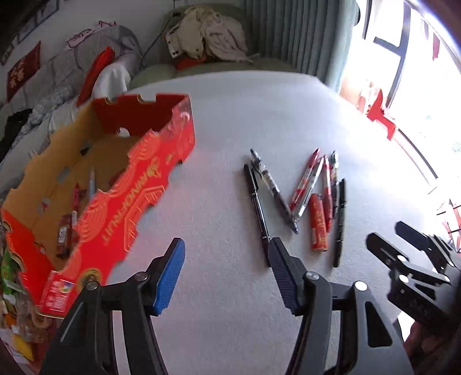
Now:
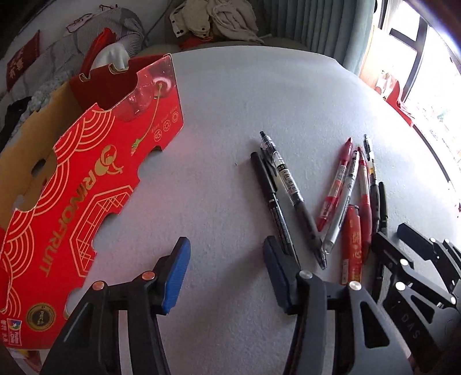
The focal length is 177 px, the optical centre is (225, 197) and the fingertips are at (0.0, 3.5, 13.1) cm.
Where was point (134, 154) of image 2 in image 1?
[168, 164]
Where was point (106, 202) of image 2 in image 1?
[149, 195]
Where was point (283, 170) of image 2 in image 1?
[266, 173]
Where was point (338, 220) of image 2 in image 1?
[303, 202]
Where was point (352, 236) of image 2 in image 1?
[316, 213]
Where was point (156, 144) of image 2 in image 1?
[179, 158]
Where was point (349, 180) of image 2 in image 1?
[313, 178]
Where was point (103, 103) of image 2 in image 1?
[127, 122]
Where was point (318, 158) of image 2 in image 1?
[292, 165]
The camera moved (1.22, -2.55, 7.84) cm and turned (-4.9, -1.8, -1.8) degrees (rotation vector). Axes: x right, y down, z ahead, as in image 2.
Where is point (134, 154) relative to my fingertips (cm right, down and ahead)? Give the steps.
In image 1: (168, 164)
Lens distortion: too large to triangulate
Depth: about 13.4 cm
Right of the camera: about -7.8 cm
Down from the camera: about -3.7 cm
Offset = (right, down, depth) - fingertips = (-7.8, -3.7, 13.4) - (0.0, 3.5, 13.1) = (-7.8, -7.2, 0.3) cm
If I closed now, would that point be between the fingertips? no
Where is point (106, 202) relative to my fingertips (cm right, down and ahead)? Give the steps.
In image 1: (149, 195)
Lens distortion: too large to triangulate
Depth: about 11.8 cm
Right of the camera: about -9.5 cm
Down from the camera: about 0.4 cm
Offset = (right, down, depth) - fingertips = (-9.5, 0.4, 11.8) - (0.0, 3.5, 13.1) = (-9.5, -3.1, -1.3) cm
If I closed now, would that point be between the fingertips? no
